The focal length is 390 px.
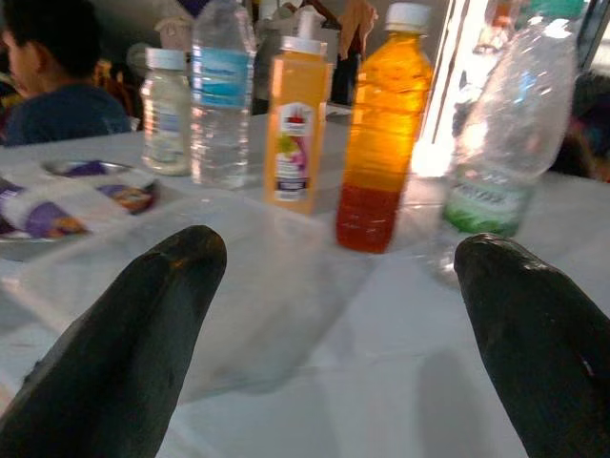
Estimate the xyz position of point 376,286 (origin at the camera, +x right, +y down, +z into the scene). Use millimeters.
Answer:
(56, 49, 303)

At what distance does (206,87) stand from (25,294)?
0.833ft

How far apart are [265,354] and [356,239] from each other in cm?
15.0

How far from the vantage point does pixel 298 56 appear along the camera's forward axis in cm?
33.7

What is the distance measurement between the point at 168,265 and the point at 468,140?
0.859ft

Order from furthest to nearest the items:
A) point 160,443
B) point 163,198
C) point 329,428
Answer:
point 163,198 > point 329,428 > point 160,443

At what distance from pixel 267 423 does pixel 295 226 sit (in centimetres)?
22.0

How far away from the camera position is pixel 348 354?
230 millimetres

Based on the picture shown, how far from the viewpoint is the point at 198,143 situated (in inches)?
16.78

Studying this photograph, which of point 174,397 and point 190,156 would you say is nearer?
point 174,397

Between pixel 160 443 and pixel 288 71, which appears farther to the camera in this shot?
pixel 288 71

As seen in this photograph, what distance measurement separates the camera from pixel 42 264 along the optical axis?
27.6 cm

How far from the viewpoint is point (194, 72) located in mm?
401

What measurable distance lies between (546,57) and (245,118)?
0.29 m

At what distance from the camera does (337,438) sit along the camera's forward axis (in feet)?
0.59

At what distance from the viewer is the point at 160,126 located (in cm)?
44.3

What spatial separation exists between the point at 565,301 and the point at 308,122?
30.9 centimetres

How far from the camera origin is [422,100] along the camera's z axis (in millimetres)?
292

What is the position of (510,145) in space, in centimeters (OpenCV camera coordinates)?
(13.8, -5.3, 25.8)

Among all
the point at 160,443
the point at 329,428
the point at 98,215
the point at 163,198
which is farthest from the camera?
the point at 163,198

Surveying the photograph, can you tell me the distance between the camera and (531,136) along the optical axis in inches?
9.81

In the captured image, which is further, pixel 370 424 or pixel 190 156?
pixel 190 156

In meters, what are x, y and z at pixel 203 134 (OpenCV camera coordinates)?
(-0.111, -0.098, 0.419)
